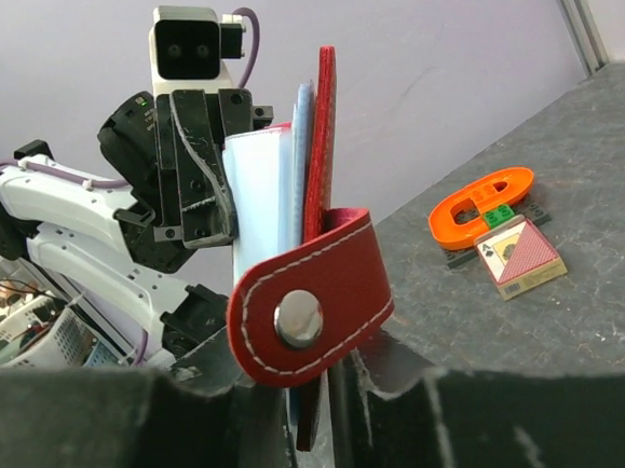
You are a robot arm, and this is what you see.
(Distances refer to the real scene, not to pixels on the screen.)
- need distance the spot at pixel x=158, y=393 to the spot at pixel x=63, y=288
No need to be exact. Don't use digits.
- Ninety centimetres
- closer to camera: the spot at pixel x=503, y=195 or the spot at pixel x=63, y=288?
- The spot at pixel x=503, y=195
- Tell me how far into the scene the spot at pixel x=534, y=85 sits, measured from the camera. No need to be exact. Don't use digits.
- Eighty-five centimetres
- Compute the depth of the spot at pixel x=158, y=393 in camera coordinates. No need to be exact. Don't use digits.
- Four centimetres
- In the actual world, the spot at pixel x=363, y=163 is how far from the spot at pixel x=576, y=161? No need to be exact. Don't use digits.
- Thirty-five centimetres
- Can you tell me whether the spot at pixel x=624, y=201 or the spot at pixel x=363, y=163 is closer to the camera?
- The spot at pixel x=624, y=201
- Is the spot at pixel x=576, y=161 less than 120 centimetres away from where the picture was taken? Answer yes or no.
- Yes
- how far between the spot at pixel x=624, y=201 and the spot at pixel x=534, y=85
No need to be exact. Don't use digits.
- Forty-four centimetres
